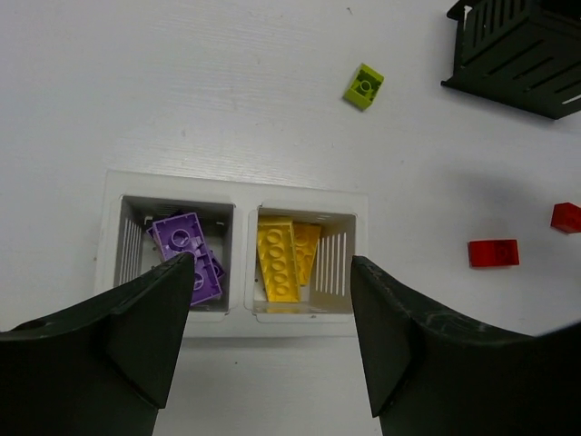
Operator: Moving the lime green lego at (359, 94) toward the purple lego at (178, 233): is that a move to the left or to the right in this view?
Robot: left
Operator: Is the purple lego at (178, 233) located up or down from the lime green lego at (359, 94), as seen in the picture?
Robot: down
Operator: The purple lego at (178, 233) is where the lime green lego at (359, 94) needs to go. Does it have to move closer to the camera or farther from the camera?
Robot: closer
Operator: The lime green lego at (359, 94) doesn't move. Which direction in the frame, up or down, does the yellow lego at (275, 242) have to travel to reach it?
Robot: up
Operator: Pretend the robot grabs the yellow lego at (275, 242) and brings it to the purple lego at (178, 233). Does the gripper carry it left or right in the frame?
Robot: left
